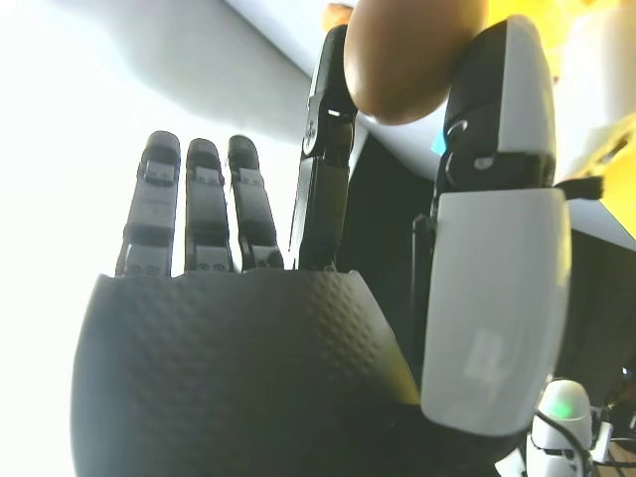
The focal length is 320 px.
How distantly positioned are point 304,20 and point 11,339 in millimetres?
359

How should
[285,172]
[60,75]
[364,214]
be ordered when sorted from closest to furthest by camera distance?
[60,75]
[285,172]
[364,214]

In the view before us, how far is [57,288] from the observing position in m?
0.263

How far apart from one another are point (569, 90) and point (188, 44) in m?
0.285

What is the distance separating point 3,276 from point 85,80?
0.533 ft

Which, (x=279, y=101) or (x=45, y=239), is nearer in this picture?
(x=45, y=239)

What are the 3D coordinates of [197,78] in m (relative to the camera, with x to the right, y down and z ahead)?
(-0.115, -0.158, 0.288)

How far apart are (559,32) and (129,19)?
279 millimetres

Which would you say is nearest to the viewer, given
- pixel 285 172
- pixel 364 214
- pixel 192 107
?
pixel 192 107

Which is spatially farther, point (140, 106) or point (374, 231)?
point (374, 231)

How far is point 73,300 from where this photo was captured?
0.902 ft

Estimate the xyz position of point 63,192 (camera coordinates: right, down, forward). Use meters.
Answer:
(-0.206, -0.044, 0.243)

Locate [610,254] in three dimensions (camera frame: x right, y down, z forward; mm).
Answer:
(715, 18, 746)

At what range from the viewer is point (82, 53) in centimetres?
21.7

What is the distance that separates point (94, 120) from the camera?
241 millimetres

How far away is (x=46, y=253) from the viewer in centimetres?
24.9

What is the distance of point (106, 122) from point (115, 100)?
0.019 m

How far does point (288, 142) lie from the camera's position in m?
0.411

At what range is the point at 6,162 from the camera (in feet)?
0.686

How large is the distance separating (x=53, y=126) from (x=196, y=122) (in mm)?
117

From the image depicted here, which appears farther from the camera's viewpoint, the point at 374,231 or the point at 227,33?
the point at 374,231

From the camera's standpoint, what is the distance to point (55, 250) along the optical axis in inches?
9.95

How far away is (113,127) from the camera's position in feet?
0.829
